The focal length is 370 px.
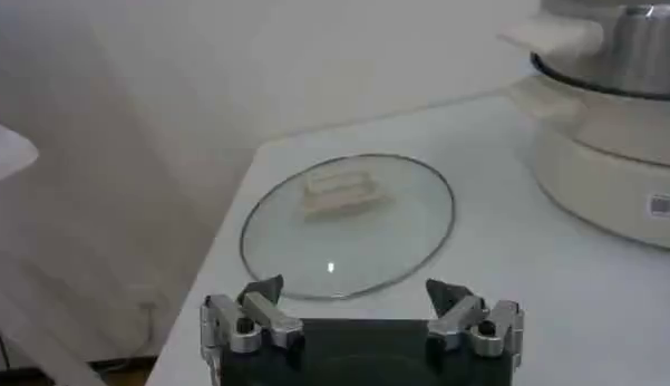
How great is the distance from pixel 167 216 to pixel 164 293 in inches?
12.59

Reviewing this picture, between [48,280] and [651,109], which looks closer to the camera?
[651,109]

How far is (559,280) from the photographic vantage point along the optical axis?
0.332 metres

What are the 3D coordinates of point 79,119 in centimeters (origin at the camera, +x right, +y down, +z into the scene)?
(-54.4, -15.6, 78.2)

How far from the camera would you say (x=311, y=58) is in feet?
2.164

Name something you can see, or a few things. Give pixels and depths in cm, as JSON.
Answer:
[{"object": "cover", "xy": [348, 224], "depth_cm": 46.8}, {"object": "steamer", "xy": [624, 65], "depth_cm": 26.7}]

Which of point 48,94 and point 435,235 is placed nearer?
point 435,235

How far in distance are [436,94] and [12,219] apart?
3.657ft

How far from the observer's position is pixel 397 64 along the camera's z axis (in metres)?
0.650

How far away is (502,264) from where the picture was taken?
0.362m

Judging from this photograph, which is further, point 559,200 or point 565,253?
point 559,200

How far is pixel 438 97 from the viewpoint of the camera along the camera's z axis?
2.220ft

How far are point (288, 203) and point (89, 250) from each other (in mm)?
795

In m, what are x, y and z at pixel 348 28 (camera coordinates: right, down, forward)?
(0.023, -0.280, 0.625)

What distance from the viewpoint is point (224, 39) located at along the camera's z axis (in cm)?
65.6

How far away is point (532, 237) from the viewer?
380 mm

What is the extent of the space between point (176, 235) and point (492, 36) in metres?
0.843

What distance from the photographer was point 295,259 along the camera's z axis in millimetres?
443
